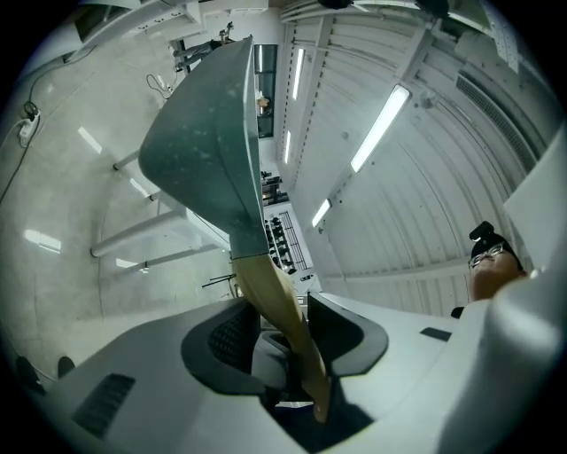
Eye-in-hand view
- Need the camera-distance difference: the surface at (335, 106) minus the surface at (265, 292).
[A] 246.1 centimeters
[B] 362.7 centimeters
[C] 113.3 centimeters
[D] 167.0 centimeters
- [D]
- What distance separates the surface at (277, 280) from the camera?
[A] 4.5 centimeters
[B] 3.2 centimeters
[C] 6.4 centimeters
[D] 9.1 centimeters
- [D]
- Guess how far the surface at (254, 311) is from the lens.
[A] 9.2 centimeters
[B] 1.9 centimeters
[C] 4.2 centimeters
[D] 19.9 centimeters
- [A]
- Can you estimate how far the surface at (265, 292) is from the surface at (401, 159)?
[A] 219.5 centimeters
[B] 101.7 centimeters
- [A]
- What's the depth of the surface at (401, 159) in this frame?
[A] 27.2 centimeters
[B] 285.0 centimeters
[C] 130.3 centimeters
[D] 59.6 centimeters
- [C]
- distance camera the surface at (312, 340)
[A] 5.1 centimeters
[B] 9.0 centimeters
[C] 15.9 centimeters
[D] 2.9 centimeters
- [B]
